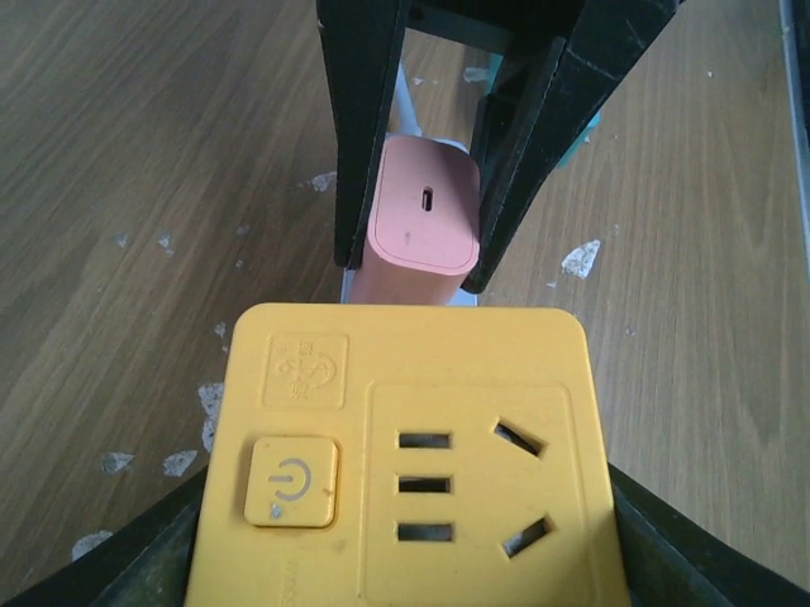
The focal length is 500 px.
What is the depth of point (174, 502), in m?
0.072
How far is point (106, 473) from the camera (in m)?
0.156
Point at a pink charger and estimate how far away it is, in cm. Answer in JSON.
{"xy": [420, 253], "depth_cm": 11.6}
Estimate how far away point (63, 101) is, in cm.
20.2
